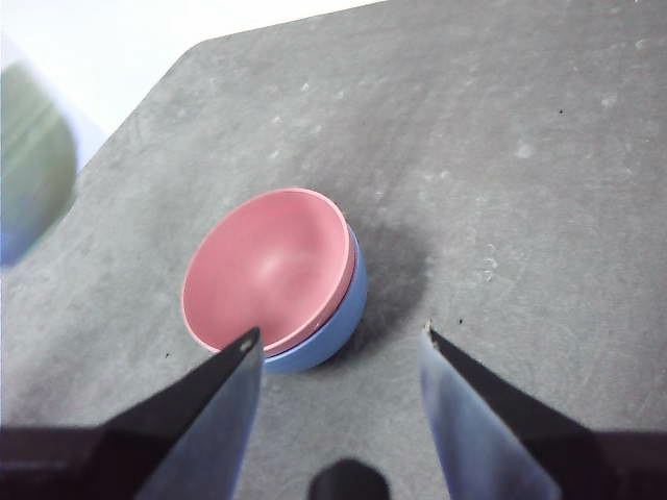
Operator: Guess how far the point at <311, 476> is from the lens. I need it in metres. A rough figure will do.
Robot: 0.34 metres
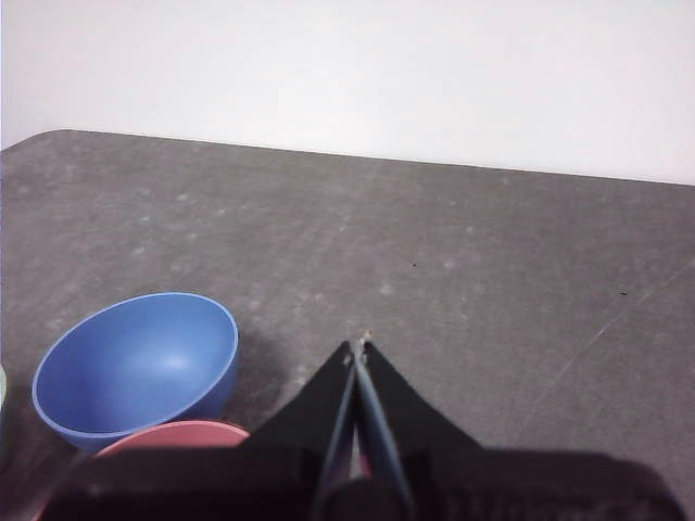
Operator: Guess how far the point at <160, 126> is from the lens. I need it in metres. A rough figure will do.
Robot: 0.90 metres
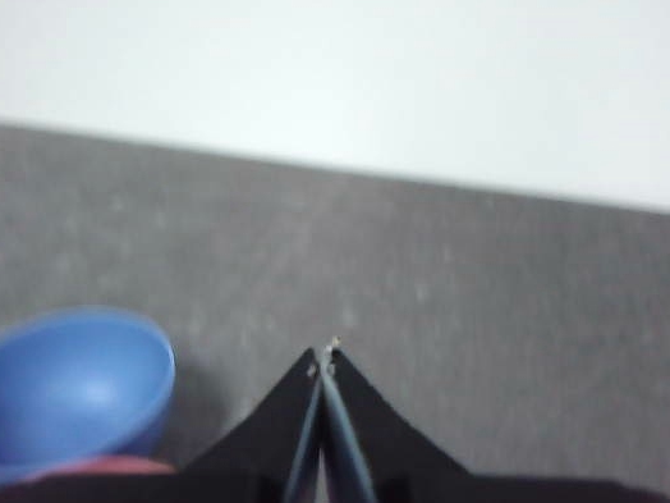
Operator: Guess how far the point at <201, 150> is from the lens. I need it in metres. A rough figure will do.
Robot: 0.88 metres
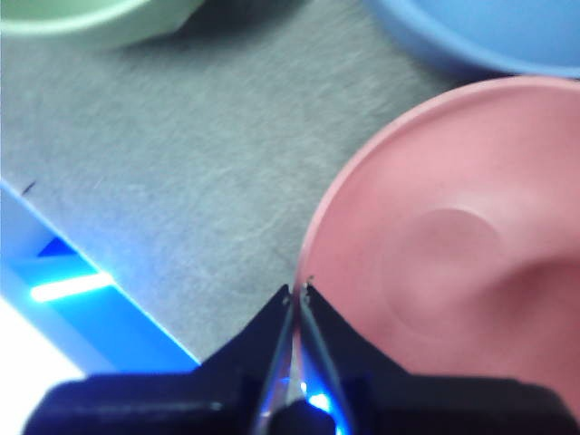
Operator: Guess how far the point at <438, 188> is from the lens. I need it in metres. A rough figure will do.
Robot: 0.17 metres
